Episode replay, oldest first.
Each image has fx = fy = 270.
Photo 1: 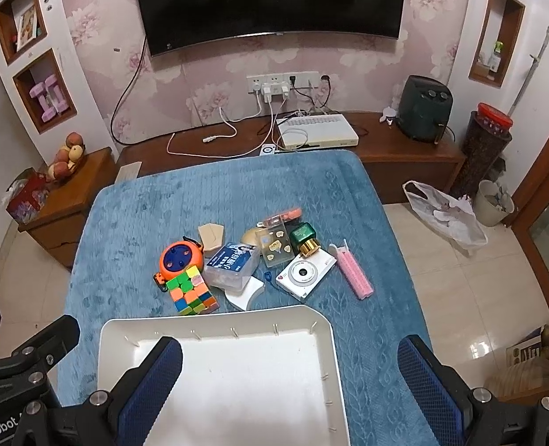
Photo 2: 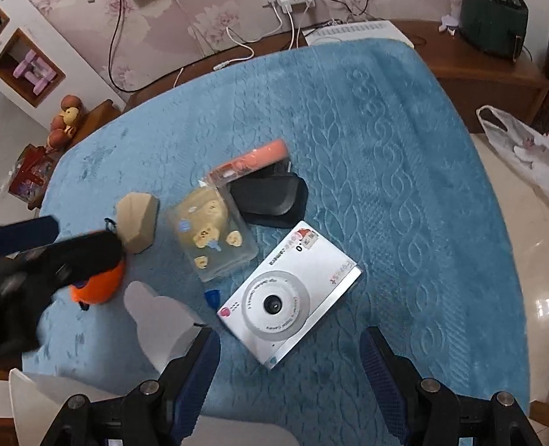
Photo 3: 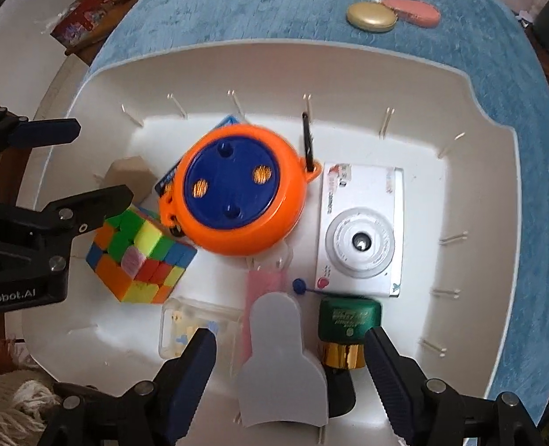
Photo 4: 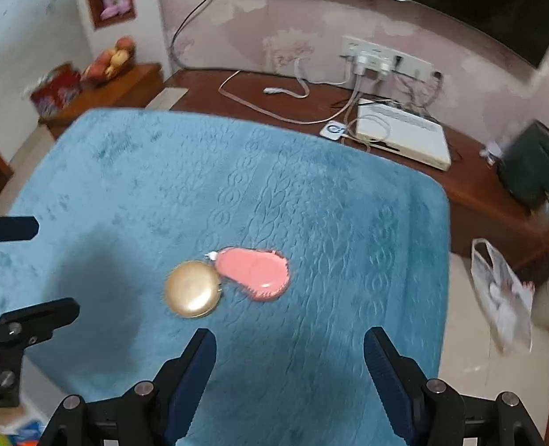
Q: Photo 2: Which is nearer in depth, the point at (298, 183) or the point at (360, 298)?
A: the point at (360, 298)
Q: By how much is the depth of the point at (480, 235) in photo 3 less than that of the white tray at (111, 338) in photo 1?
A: 188mm
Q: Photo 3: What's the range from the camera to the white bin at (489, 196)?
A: about 119mm
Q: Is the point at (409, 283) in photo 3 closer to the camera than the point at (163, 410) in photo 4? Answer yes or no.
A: no
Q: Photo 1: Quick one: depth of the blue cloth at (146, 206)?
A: about 553mm
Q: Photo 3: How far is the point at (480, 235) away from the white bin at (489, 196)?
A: about 24mm
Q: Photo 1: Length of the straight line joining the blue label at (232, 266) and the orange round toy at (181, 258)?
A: about 105mm
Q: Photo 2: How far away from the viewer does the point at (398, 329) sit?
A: about 153mm
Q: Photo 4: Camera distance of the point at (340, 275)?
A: about 248mm
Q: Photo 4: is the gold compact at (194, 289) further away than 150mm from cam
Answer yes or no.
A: yes
